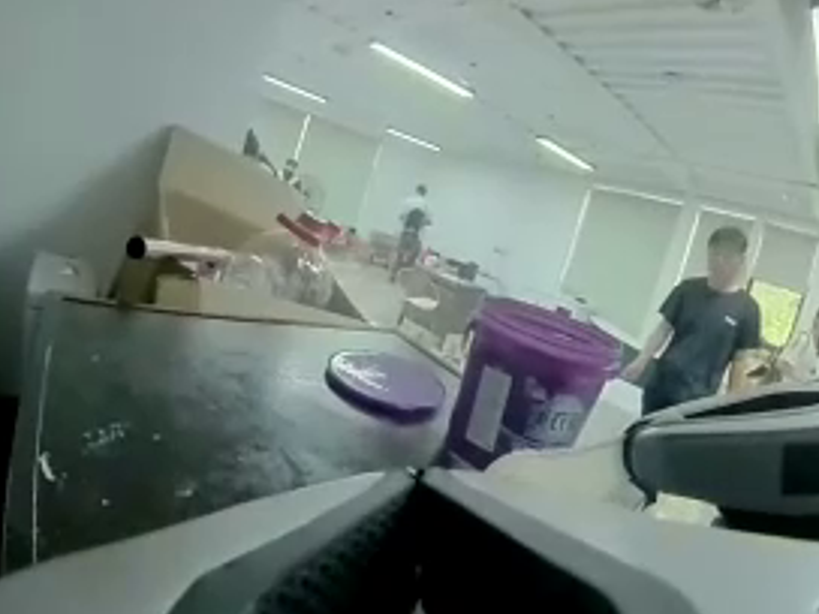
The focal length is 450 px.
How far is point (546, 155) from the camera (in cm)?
465.8
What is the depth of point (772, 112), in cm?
290.2
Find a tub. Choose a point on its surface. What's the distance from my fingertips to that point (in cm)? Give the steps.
Where the fingertips would meet: at (442, 459), depth ≈ 11.0 cm
Tub: at (528, 374), depth ≈ 41.6 cm
Forward = object depth − fingertip depth = 41.6 − 11.0 = 30.6 cm
Right of the fingertips ≈ 10.3 cm
Down from the fingertips ≈ 6.5 cm
Total distance = √(forward² + right² + down²) = √(30.6² + 10.3² + 6.5²) = 32.9 cm
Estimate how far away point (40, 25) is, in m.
1.00
